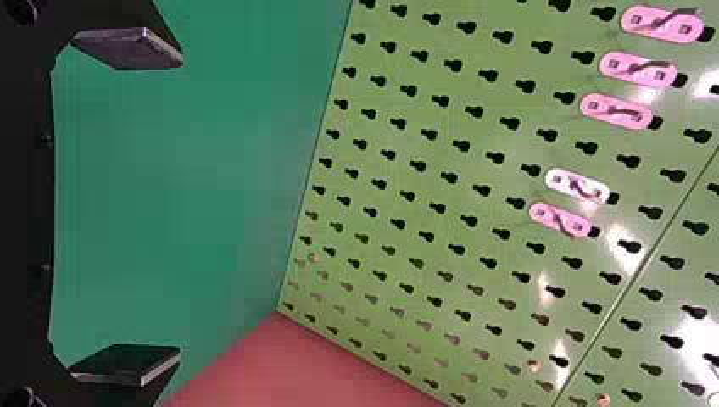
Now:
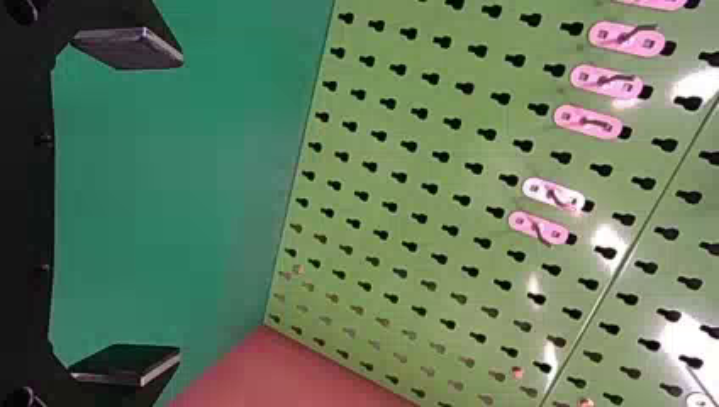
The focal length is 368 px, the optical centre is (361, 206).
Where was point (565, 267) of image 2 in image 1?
[586, 260]
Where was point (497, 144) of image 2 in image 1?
[520, 134]
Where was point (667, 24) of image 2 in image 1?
[707, 8]
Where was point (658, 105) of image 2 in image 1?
[693, 95]
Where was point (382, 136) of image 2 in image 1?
[401, 124]
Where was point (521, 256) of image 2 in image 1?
[541, 249]
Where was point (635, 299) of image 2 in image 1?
[658, 295]
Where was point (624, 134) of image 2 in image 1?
[655, 125]
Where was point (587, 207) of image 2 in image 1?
[612, 200]
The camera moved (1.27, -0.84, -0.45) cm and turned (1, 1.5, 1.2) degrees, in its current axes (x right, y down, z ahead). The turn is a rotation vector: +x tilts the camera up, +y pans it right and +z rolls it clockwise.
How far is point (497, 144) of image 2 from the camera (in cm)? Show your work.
Same point in image 1: (520, 134)
Lens distortion: small
Without the rotation = (520, 134) rotated by (-1, -1.5, -1.2) degrees = (507, 138)
Shift in x = 507 - 497 = 10 px
Pixels from centre = 507 - 361 = 146 px
Depth = (focal length · move right - pixels from centre · move ahead) / shift = (368 · 1.27 - 146 · (-0.45)) / 10 = (467.36 - (-65.7)) / 10 = 533.06 / 10 = 53.3 cm
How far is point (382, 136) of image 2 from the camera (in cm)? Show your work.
Same point in image 1: (401, 124)
Lens distortion: small
Without the rotation = (401, 124) rotated by (-1, -1.5, -1.2) degrees = (390, 130)
Shift in x = 390 - 382 = 8 px, too small to triangulate
Depth ≈ 60.6 cm
